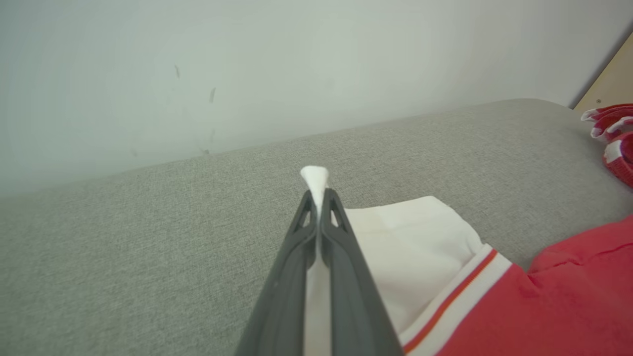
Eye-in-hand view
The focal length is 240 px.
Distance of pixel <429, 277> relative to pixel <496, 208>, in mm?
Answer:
96 mm
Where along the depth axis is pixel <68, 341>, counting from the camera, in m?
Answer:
0.104 m
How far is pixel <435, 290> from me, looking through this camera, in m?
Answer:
0.150 m
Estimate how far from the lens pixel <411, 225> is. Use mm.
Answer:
175 mm
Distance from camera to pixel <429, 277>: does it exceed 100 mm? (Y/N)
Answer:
Y
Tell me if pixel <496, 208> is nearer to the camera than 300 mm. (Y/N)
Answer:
Y
